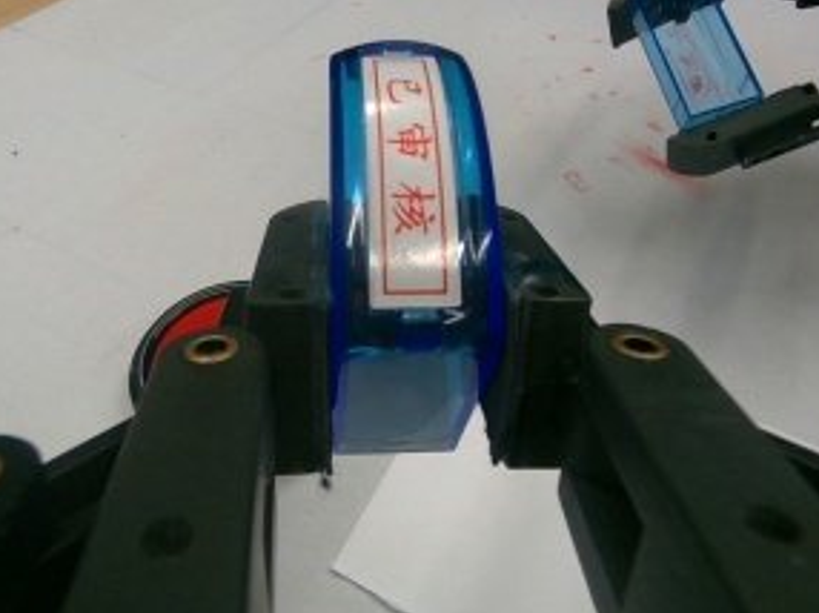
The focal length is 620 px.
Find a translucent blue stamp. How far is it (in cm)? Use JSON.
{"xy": [416, 290], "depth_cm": 9.0}
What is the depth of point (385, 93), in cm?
10.0
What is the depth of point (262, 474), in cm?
6.1
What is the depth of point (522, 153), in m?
0.29
